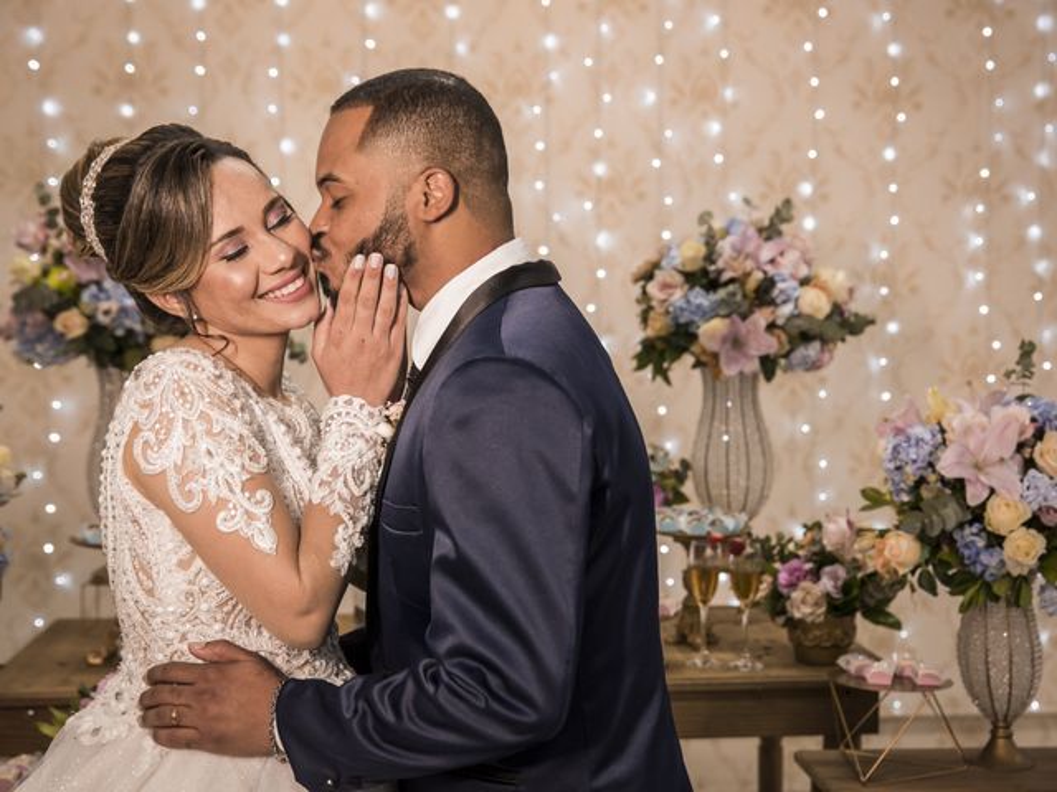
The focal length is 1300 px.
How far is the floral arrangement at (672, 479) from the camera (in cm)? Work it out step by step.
Edge pixels: (663, 445), (671, 506)
True size ≈ 17.6 cm
Size in pixels = √((671 - 663)² + (506 - 445)²) = 62 px
Distance = focal length × true size / size in pixels = 1300 × 17.6 / 62 = 369.0 cm
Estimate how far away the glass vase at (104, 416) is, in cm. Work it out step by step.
Edge pixels: (122, 371), (92, 512)
True size ≈ 37.2 cm
Size in pixels = √((122 - 92)² + (512 - 371)²) = 144 px
Distance = focal length × true size / size in pixels = 1300 × 37.2 / 144 = 335.8 cm
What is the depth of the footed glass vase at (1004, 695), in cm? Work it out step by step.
Edge pixels: (999, 602), (999, 767)
True size ≈ 34.6 cm
Size in pixels = 767 - 602 = 165 px
Distance = focal length × true size / size in pixels = 1300 × 34.6 / 165 = 272.6 cm
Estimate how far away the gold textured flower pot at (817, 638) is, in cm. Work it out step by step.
Edge pixels: (788, 635), (855, 635)
True size ≈ 16.2 cm
Size in pixels = 855 - 788 = 67 px
Distance = focal length × true size / size in pixels = 1300 × 16.2 / 67 = 314.3 cm
